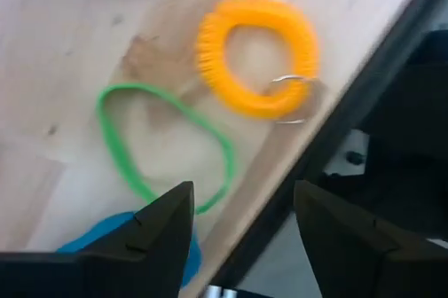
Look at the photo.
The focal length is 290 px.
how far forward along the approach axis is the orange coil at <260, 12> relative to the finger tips It's 0.9 in.
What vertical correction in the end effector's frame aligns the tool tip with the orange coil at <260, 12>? It's 2.5 in up in the gripper's frame.
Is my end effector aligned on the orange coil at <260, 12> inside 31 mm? No.
